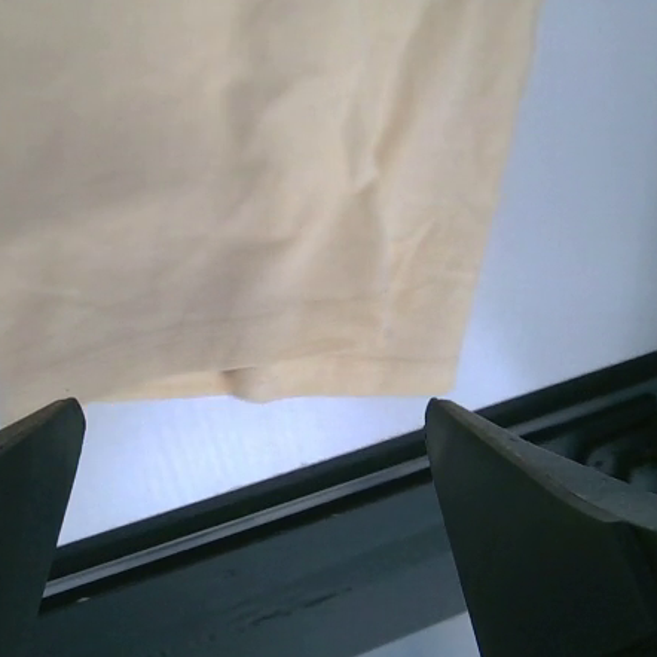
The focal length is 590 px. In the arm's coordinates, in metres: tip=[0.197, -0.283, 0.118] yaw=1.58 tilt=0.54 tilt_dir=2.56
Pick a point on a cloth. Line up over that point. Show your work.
Cloth: pixel (213, 186)
Going straight down, the gripper lands at: (176, 284)
Offset right in the picture ≈ 0.017 m
Offset up in the picture ≈ 0.038 m
Picture right, in the arm's axes = (cos(yaw), sin(yaw)) = (cos(1.58), sin(1.58)) = (-0.009, 1.000)
Picture up, in the arm's axes = (-sin(yaw), cos(yaw)) = (-1.000, -0.009)
Move = offset right · picture right + offset up · picture up = 0.017 · (-0.009, 1.000) + 0.038 · (-1.000, -0.009) = (-0.038, 0.017) m
Goal = tip + move = (0.197, -0.283) + (-0.038, 0.017) = (0.159, -0.266) m
Length of the move = √((-0.038)² + 0.017²) = 0.042 m
Already lined up (within 0.02 m)? 0.042 ≥ 0.02, so no
